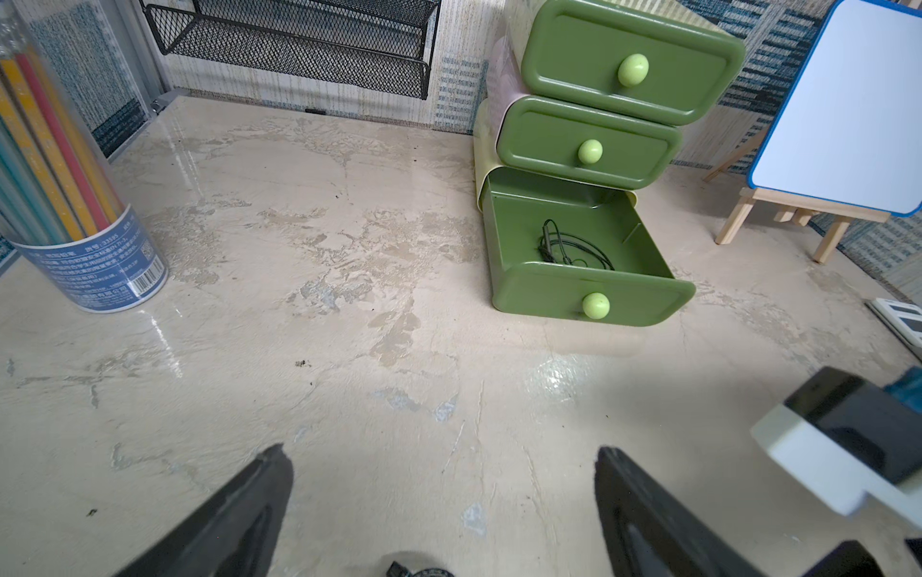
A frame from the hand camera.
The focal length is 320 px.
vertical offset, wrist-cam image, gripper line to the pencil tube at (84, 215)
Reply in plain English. To bring the jaws onto the pencil tube at (84, 215) vertically in the wrist view, the gripper should travel 1.1 inches up.
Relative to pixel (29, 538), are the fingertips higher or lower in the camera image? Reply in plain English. The fingertips are higher in the camera image.
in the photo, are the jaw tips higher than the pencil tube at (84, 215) No.
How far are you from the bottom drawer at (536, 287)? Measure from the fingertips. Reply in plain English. The distance separating the bottom drawer at (536, 287) from the fingertips is 9.0 inches.
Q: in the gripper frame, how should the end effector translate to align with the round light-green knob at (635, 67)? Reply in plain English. Lining the jaws up with the round light-green knob at (635, 67) requires a translation of 6.5 inches right and 4.6 inches up.
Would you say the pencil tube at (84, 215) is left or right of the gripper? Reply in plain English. To grasp the pencil tube at (84, 215), the jaws have to slide left.
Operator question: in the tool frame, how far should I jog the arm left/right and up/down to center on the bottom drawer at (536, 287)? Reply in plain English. To center the bottom drawer at (536, 287) on the tool axis, the gripper moves 3.3 inches right and 2.1 inches down.
